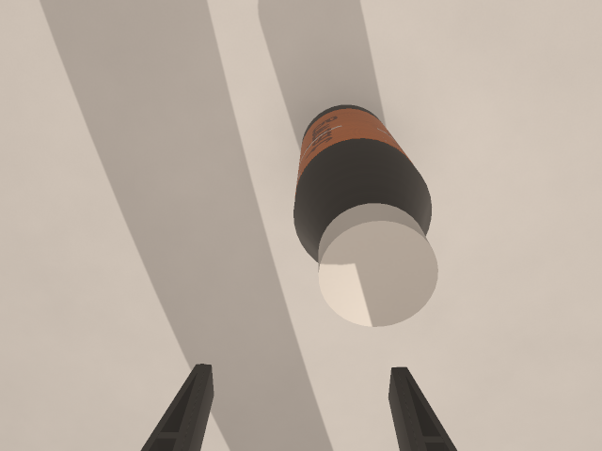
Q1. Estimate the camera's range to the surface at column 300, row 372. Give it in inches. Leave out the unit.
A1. 12.2

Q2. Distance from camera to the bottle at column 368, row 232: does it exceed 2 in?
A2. yes

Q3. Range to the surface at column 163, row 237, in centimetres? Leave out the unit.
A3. 27.8

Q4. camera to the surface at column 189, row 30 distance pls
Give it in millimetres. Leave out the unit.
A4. 236

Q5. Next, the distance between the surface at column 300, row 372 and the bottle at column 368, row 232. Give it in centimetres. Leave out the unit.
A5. 21.5

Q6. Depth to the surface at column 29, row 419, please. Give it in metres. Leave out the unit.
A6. 0.331

